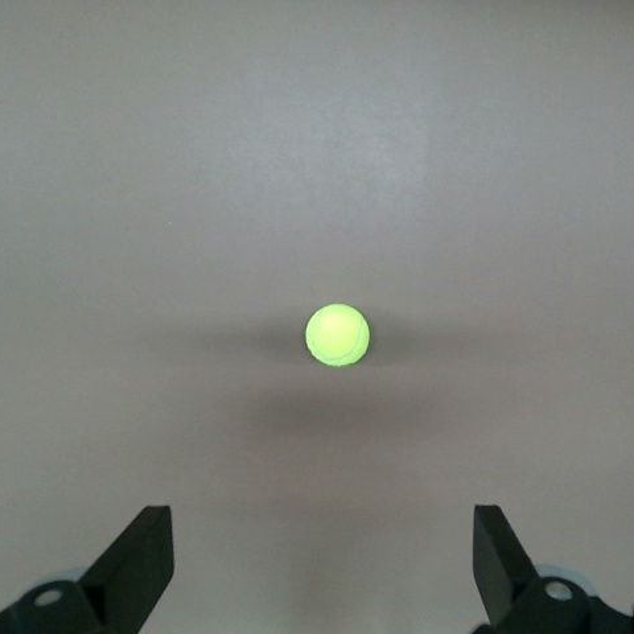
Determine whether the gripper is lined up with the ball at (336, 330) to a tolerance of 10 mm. no
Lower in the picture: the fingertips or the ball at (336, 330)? the fingertips
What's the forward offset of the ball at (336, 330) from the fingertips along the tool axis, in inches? 13.0
